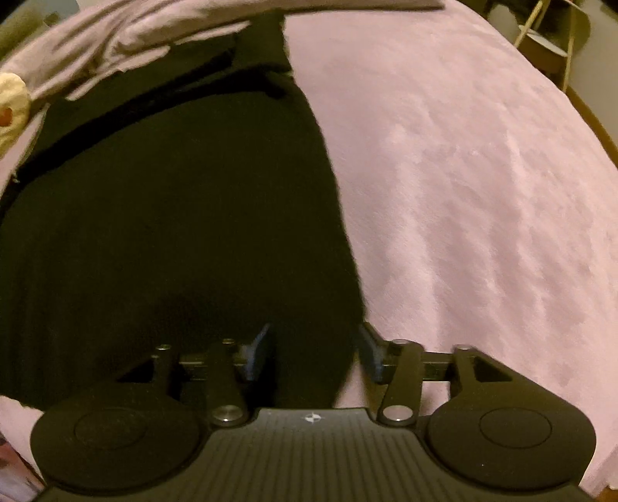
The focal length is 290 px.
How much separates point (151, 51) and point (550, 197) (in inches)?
30.53

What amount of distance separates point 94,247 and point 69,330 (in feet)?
0.261

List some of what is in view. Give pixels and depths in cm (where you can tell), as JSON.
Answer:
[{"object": "purple bed cover", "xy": [463, 192], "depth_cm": 20.1}, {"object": "bunched blanket", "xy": [154, 27]}, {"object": "black garment", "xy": [174, 216], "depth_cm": 20.4}]

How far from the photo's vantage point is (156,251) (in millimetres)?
192

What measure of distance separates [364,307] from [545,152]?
270mm

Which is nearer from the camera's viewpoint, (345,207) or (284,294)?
(284,294)

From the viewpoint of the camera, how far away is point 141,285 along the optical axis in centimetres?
17.8

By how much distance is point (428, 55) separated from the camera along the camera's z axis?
311 millimetres

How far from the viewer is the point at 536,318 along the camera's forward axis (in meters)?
0.153

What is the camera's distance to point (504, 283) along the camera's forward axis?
0.548 ft

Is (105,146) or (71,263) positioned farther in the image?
(105,146)

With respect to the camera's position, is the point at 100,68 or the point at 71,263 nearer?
the point at 71,263

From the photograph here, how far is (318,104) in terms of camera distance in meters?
0.265

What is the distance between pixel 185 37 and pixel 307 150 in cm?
55.4

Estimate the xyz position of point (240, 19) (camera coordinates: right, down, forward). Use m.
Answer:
(-0.154, -0.518, 0.442)

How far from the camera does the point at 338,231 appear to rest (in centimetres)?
18.6

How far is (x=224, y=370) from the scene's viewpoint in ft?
0.252

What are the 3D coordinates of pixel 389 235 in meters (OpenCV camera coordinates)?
(0.051, -0.017, 0.187)
